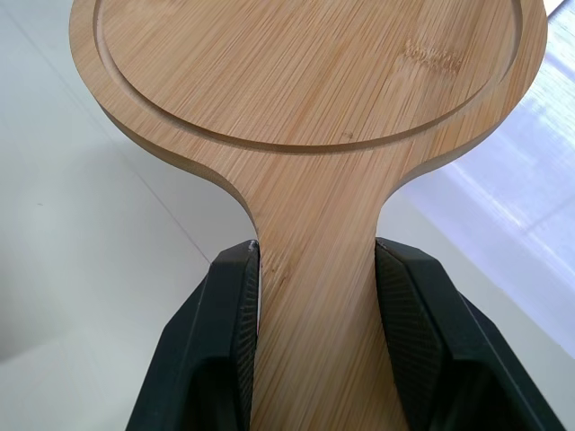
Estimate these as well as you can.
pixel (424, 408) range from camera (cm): 6.5
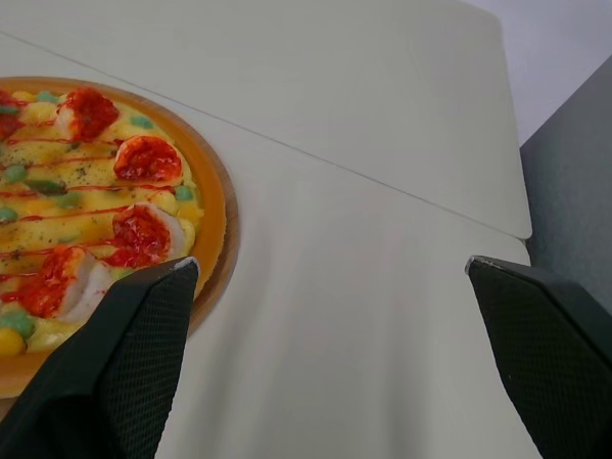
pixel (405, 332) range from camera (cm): 22.5
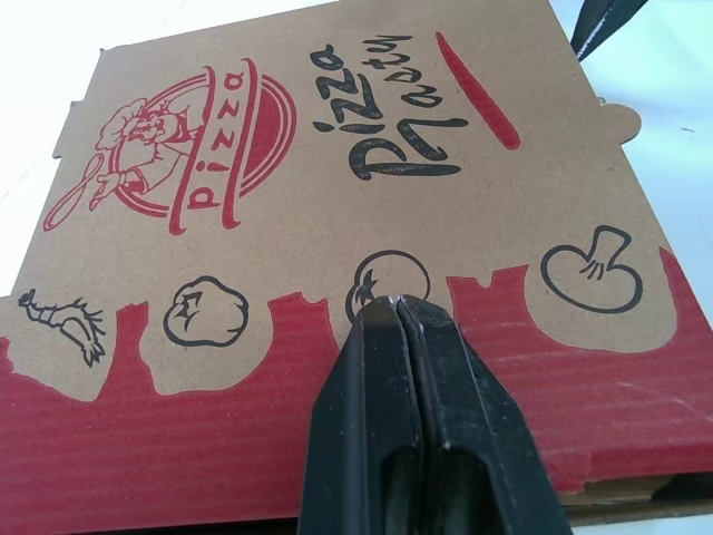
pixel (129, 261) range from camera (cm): 12.5
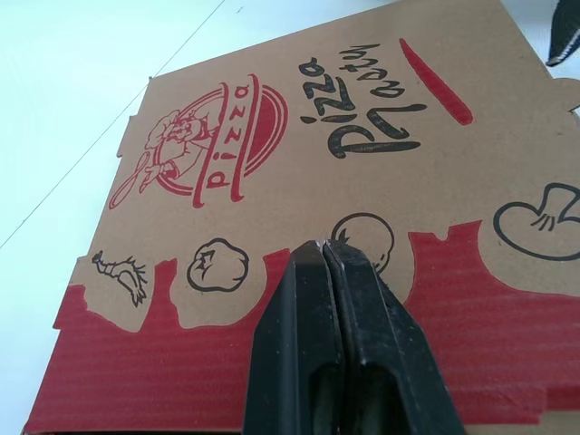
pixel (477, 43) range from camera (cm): 13.7
